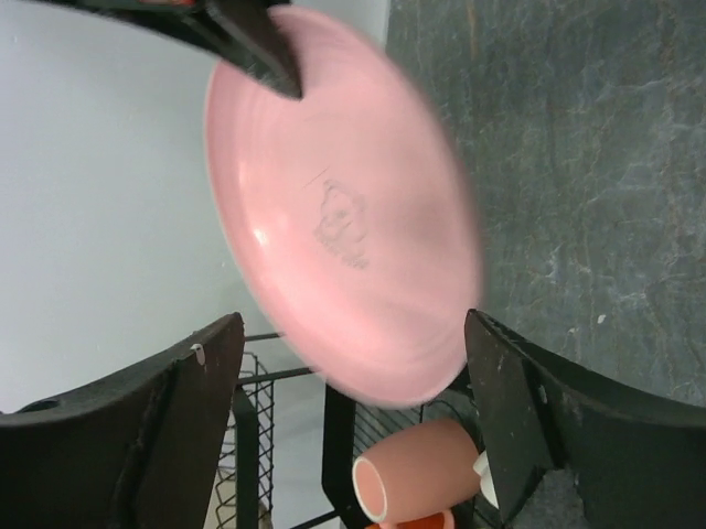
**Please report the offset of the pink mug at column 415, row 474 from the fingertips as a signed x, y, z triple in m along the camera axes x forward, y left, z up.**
(0.235, -0.052, -0.168)

